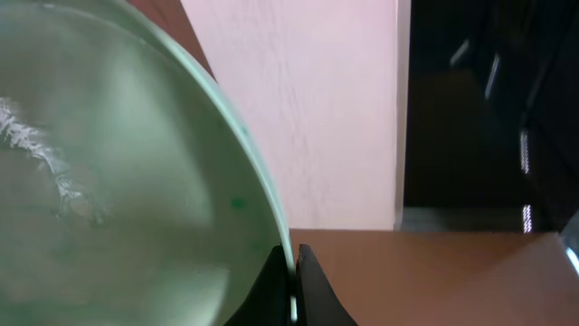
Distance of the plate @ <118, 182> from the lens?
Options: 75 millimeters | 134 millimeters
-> 134 millimeters
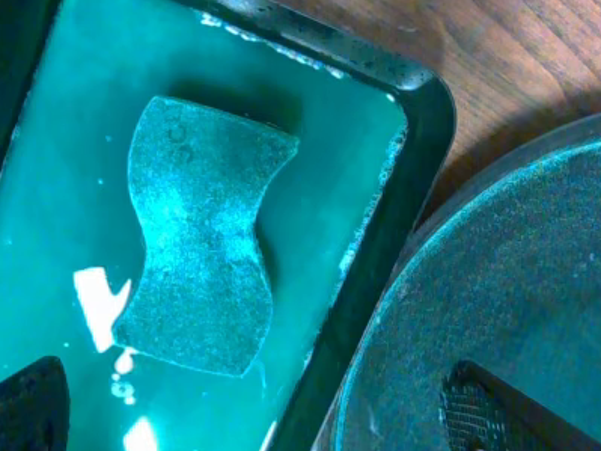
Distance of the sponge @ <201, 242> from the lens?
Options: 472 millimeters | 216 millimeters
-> 216 millimeters
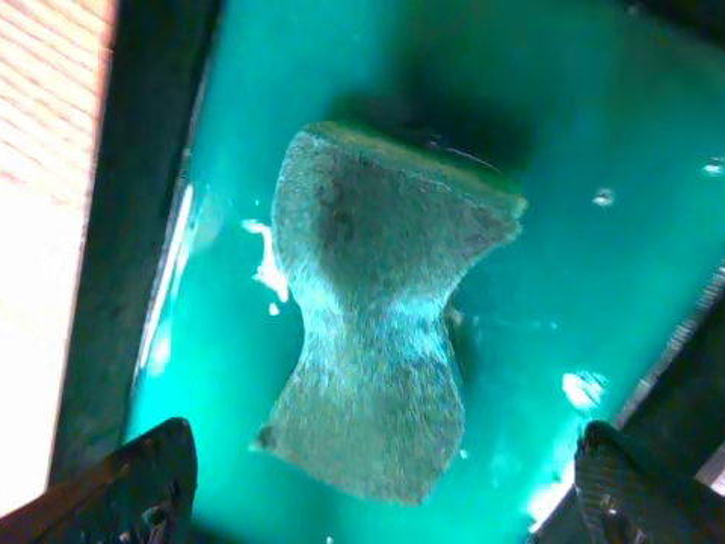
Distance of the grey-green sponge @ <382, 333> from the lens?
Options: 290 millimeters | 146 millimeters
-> 146 millimeters
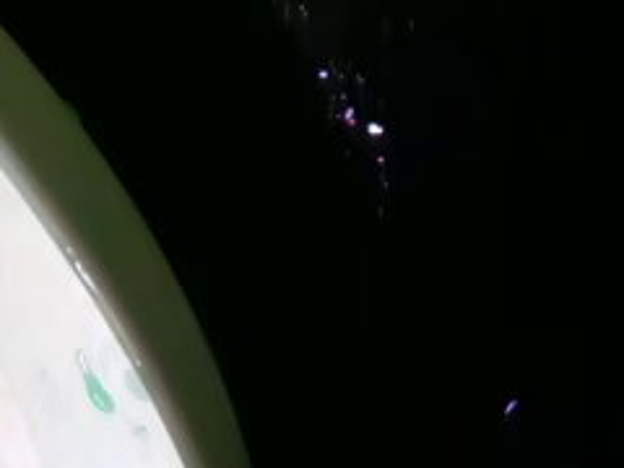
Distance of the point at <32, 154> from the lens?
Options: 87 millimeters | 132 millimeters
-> 87 millimeters
